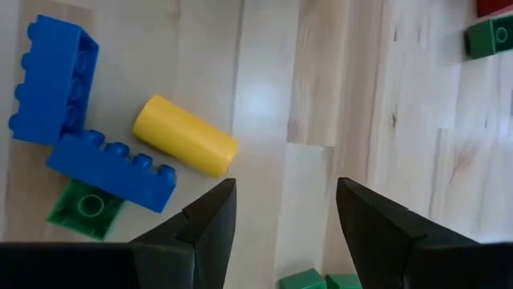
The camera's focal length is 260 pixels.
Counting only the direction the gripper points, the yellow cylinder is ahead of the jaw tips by 0.054 metres.
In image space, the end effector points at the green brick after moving down.
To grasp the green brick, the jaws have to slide left.
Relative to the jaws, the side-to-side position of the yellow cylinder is 0.057 metres left.
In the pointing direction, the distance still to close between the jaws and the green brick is 0.030 metres.
